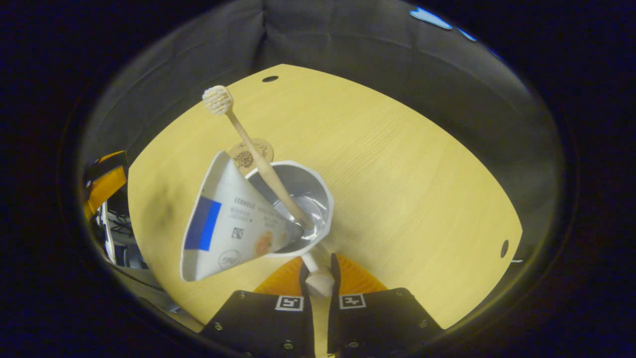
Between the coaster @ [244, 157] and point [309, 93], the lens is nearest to the coaster @ [244, 157].
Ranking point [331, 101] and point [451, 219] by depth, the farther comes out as point [331, 101].
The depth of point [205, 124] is 31.9 cm.
